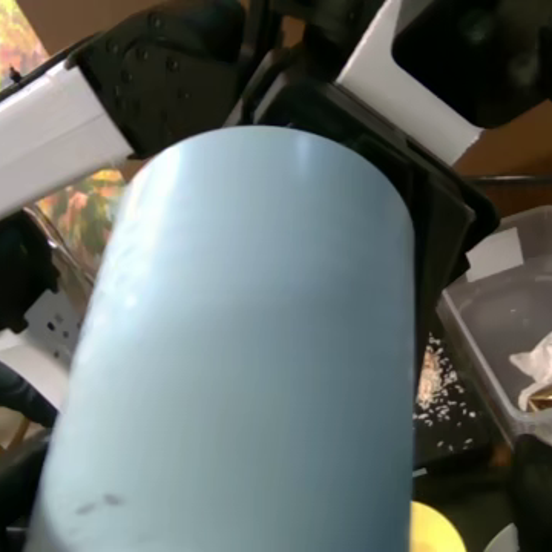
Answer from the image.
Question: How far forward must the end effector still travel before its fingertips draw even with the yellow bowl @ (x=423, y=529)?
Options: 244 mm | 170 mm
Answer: 244 mm

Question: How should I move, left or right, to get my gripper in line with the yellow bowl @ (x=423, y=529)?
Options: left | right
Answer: right

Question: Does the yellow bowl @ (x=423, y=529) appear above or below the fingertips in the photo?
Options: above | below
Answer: below

